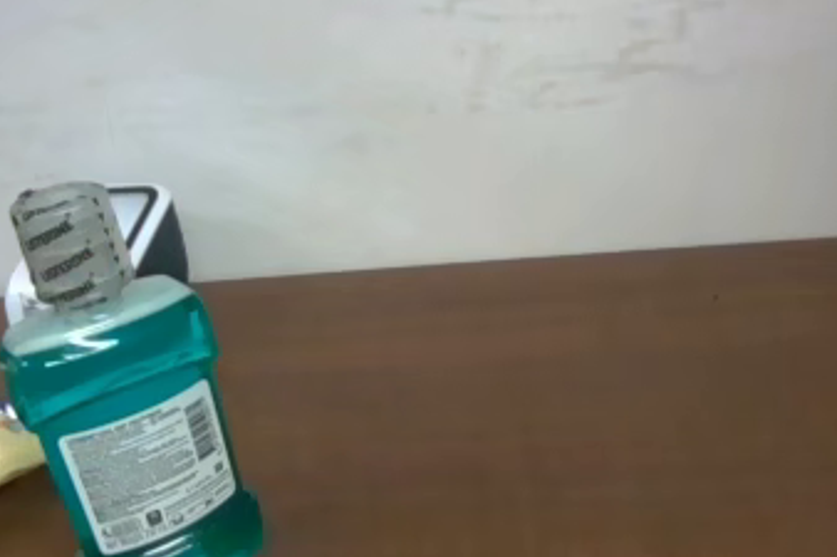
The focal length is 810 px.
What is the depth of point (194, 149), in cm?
59.9
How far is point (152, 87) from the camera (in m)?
0.577
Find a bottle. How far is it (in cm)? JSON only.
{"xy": [105, 360], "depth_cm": 27.9}
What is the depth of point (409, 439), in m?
0.431
